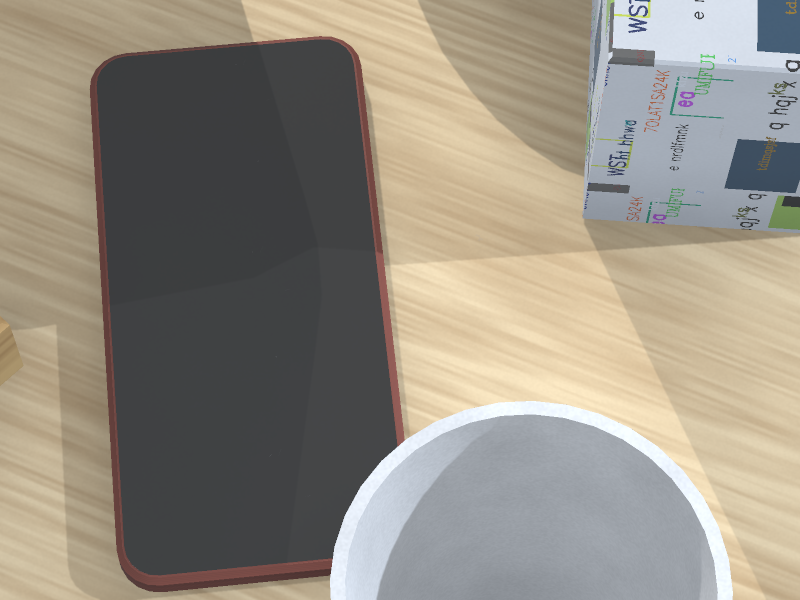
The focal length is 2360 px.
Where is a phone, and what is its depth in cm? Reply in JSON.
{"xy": [240, 307], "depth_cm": 58.6}
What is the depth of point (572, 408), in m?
0.48
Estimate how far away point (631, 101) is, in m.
0.55
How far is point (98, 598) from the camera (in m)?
0.56
